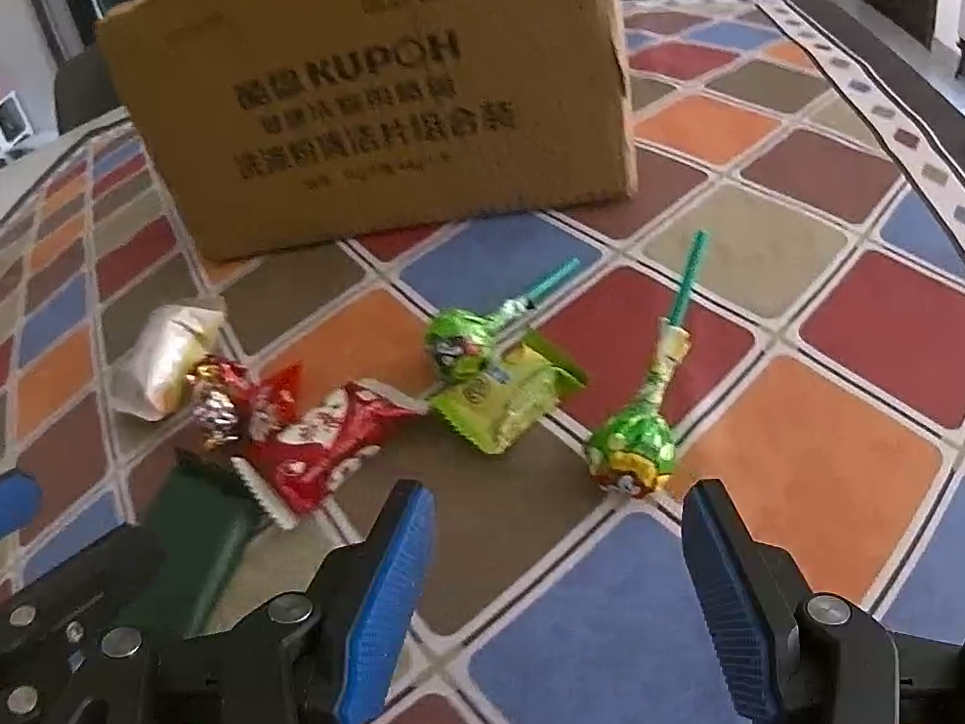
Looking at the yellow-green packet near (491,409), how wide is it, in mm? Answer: About 22 mm across.
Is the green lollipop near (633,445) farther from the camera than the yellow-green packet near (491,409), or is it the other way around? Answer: The yellow-green packet lies farther out.
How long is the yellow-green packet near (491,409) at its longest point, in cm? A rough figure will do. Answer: Maybe 4 cm.
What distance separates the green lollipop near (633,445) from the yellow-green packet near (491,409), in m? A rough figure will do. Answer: About 0.05 m apart.
